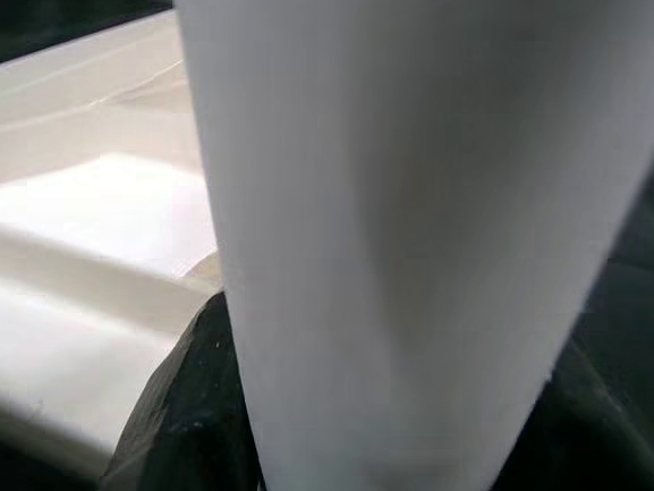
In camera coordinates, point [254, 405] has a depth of 0.058 m.
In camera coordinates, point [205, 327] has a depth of 0.067 m.
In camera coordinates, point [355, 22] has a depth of 0.038 m.
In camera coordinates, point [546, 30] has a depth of 0.039 m.
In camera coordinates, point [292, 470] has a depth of 0.060 m.
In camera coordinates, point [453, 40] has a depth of 0.039 m.
